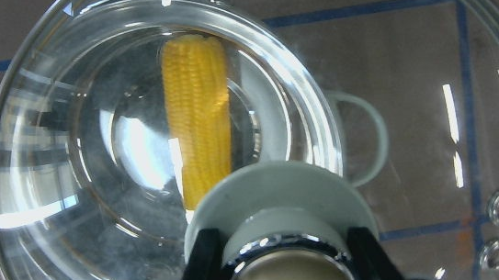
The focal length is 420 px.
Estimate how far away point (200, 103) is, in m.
0.29
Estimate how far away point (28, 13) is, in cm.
40.2
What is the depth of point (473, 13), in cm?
17.6
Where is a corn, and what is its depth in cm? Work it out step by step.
Pixel: (192, 59)
Endpoints: (168, 124), (229, 118)
Size in pixels = sqrt((229 - 168)^2 + (124 - 118)^2) = 61 px
True size ≈ 4.1 cm
Distance = focal length * true size / size in pixels = 420 * 4.1 / 61 = 28.2 cm
